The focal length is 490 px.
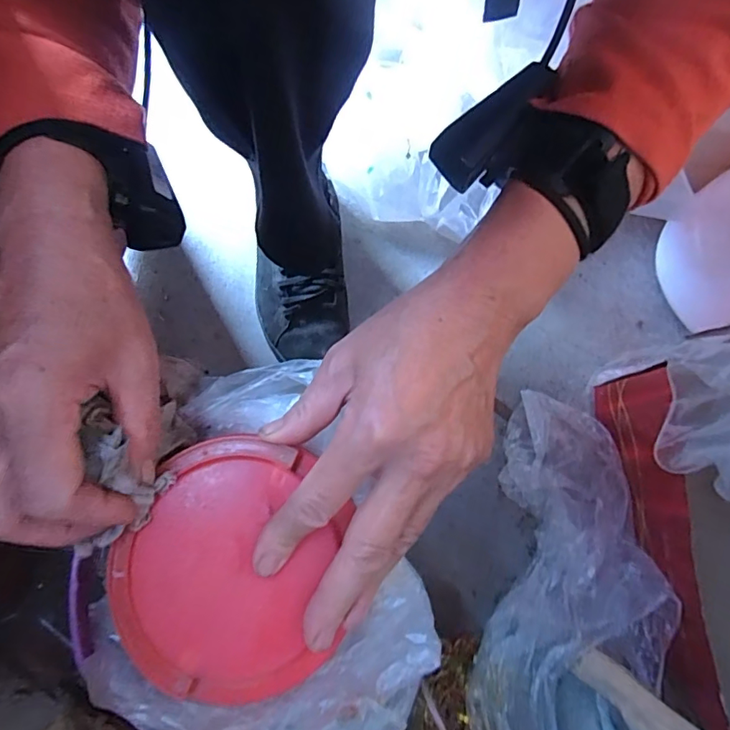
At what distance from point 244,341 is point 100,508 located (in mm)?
356

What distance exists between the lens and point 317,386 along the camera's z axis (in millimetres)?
238

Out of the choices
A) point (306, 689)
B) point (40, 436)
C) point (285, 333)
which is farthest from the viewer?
point (285, 333)

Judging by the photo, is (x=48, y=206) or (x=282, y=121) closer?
(x=48, y=206)

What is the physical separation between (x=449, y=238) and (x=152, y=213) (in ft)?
1.236

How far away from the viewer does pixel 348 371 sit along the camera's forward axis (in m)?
0.229

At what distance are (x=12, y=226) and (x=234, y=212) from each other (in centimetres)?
37.8

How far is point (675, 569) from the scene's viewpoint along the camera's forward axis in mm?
419

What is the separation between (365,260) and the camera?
22.50 inches

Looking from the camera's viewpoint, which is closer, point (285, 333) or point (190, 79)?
point (190, 79)

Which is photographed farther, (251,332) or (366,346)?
(251,332)

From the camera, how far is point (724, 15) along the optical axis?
213 mm

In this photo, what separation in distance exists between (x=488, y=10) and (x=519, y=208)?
0.975 feet

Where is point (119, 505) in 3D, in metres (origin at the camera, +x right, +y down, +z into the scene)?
(-0.106, 0.061, 0.211)

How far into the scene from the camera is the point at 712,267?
18.73 inches

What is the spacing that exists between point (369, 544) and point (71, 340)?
14.5cm

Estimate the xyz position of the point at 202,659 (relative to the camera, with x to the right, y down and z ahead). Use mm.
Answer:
(-72, 130, 220)

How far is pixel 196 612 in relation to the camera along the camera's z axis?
22.2 cm

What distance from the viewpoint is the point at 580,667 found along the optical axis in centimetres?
41.1

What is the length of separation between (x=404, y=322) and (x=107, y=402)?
0.137 metres

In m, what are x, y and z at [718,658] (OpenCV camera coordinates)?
(0.238, 0.198, 0.350)

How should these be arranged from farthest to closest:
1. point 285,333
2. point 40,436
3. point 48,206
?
point 285,333 > point 48,206 > point 40,436

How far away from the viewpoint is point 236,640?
22.1cm
